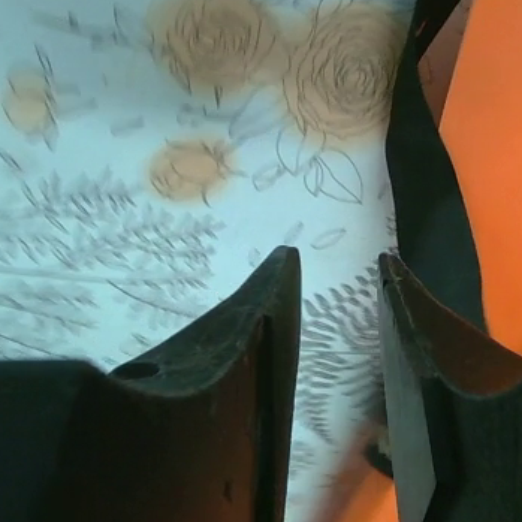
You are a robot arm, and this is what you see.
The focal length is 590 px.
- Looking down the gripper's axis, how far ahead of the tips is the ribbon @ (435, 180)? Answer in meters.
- That'd be 0.041 metres.
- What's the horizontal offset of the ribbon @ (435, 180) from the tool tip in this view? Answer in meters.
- Estimate: 0.031 metres right.
